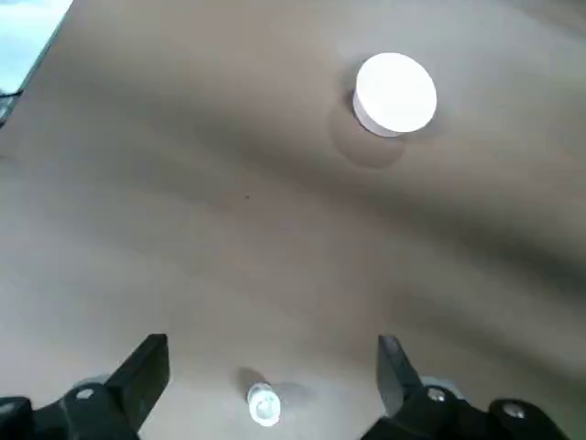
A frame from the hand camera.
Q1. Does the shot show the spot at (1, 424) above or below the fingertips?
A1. Below.

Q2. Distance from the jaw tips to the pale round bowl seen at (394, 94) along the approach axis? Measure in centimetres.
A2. 36.2 centimetres.

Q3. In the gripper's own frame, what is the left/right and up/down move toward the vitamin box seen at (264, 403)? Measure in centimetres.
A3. Left: 2.8 centimetres, down: 16.7 centimetres.

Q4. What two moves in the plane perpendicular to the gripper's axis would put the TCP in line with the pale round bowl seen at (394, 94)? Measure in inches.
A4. Right: 5.5 inches, up: 7.3 inches.

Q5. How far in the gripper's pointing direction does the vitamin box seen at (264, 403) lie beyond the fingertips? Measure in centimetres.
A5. 20.2 centimetres.

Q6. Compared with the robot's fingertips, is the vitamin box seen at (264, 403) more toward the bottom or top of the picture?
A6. Bottom.

